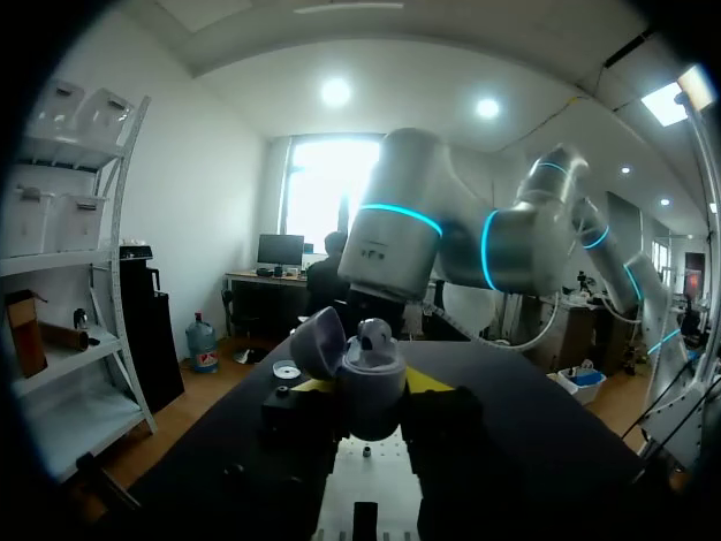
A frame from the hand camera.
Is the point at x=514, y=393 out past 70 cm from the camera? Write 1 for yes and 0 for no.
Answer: 0
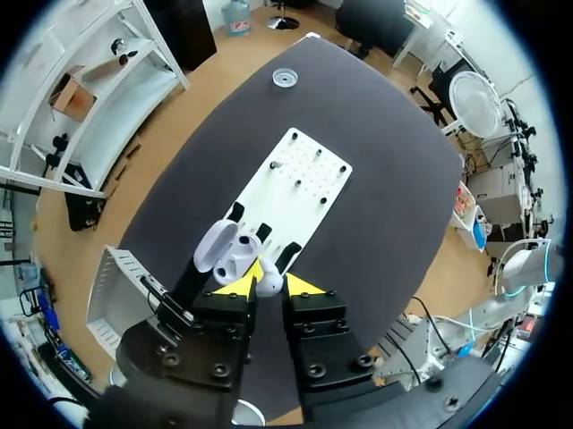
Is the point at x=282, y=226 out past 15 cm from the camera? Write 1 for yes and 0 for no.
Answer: 1
